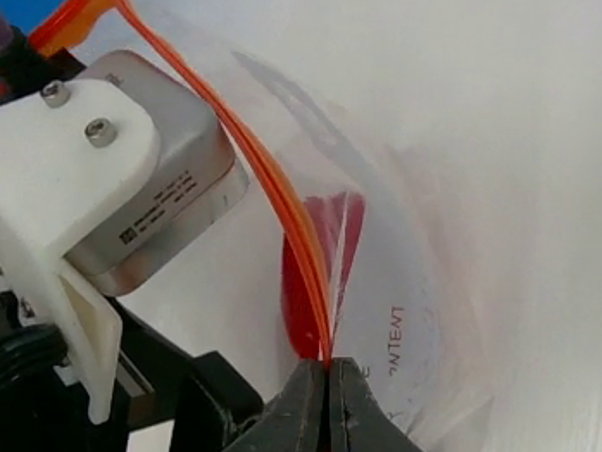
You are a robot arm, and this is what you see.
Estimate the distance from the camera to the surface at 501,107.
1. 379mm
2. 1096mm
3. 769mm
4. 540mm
1
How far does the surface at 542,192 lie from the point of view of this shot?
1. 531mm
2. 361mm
2
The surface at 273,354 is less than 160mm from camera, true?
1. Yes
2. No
2
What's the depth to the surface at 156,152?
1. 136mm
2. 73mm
1
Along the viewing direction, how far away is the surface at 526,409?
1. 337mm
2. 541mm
1
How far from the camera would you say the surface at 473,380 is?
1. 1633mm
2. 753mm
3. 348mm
3
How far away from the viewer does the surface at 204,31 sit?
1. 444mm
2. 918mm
1
